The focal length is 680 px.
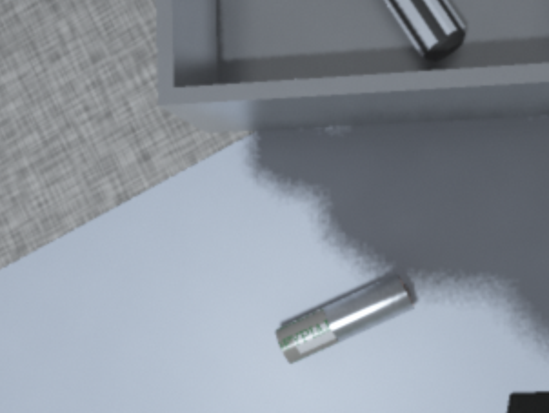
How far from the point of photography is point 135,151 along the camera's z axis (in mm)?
354

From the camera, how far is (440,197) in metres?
0.329

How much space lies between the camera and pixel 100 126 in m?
0.357

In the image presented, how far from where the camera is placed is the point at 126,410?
1.150 ft

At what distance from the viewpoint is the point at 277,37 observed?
341mm

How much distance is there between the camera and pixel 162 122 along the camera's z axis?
35.2 centimetres

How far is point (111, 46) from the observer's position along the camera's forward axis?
358 millimetres

